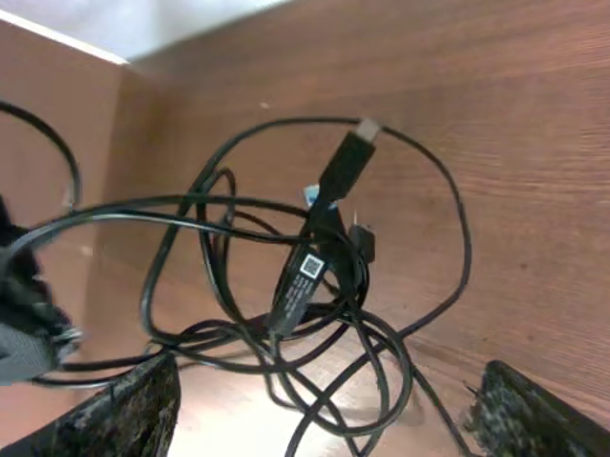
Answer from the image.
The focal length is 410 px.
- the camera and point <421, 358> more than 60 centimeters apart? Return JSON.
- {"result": false}
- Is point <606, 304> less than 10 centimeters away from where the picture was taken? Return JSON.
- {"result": false}
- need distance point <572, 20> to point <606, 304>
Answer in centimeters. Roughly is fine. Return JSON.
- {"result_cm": 22}
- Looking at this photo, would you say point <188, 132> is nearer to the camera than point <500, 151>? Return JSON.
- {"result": false}
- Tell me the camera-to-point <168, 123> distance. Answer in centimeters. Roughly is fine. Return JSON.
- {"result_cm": 77}
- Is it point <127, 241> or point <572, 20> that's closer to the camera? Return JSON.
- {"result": "point <572, 20>"}
